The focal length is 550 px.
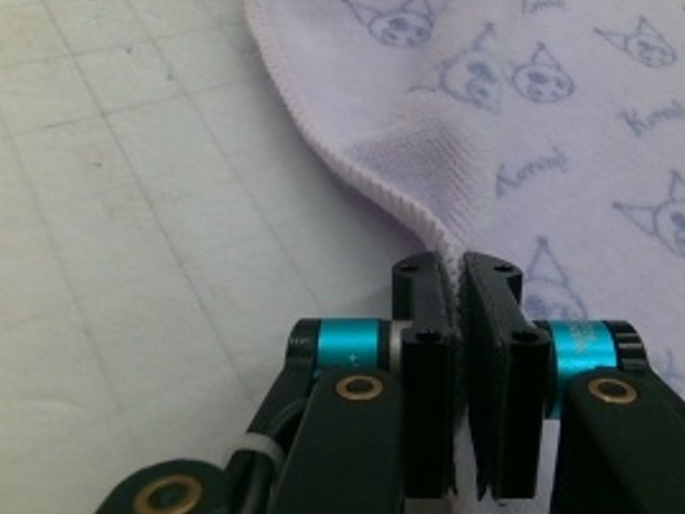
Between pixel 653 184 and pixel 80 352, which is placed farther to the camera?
pixel 653 184

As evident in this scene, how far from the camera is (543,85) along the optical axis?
162 mm

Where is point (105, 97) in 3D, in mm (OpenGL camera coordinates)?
(-57, 39, -141)

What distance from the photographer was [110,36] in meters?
0.15

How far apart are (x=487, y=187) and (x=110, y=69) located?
10.0 cm

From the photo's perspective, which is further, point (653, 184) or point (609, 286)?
point (653, 184)

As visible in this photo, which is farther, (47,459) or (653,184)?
(653,184)

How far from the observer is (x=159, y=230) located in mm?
121

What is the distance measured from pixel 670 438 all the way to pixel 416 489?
3.5 centimetres

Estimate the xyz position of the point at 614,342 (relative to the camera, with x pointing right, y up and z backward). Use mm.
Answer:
(39, -12, -75)

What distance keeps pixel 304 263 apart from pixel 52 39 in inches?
3.67

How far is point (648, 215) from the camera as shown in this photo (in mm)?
137

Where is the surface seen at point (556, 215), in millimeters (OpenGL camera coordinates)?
(51, 10, -127)

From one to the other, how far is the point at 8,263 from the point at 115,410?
0.125ft

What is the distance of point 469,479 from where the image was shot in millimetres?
81

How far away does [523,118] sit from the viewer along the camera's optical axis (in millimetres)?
150

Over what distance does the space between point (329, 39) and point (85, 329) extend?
0.10m

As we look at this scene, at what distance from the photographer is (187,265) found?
0.12m

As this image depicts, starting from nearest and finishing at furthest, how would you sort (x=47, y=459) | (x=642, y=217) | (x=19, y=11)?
(x=47, y=459)
(x=642, y=217)
(x=19, y=11)

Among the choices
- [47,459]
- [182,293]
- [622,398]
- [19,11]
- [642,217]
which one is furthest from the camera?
[19,11]

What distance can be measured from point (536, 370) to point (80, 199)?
0.10 metres

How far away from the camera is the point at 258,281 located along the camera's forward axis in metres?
0.12

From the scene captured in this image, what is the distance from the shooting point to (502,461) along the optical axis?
0.240 feet
